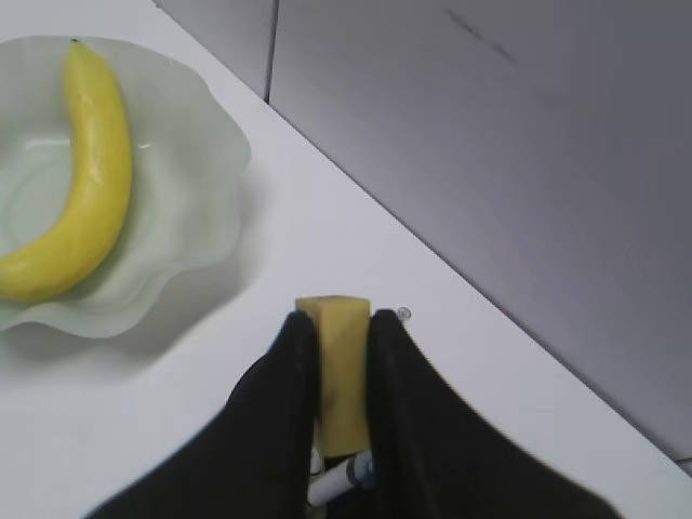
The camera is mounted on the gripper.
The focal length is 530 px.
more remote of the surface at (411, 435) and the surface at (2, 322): surface at (2, 322)
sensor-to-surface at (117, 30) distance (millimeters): 436
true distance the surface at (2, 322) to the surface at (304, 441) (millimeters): 248
